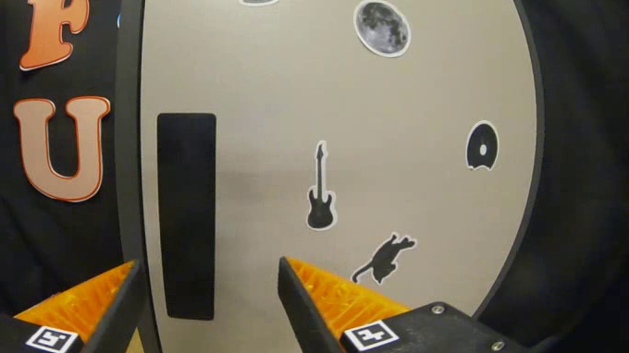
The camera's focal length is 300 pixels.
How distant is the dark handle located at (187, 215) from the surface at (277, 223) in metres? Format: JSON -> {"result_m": 0.062}
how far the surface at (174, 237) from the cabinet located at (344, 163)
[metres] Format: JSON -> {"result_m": 0.132}
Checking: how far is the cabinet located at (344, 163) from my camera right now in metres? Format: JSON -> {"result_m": 0.213}
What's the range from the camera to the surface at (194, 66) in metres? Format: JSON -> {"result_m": 0.174}
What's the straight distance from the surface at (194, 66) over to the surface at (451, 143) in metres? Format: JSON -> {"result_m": 0.210}
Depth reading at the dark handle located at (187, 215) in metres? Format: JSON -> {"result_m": 0.190}
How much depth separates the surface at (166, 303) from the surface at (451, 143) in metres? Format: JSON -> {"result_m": 0.038}
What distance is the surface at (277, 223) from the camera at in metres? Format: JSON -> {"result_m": 0.208}
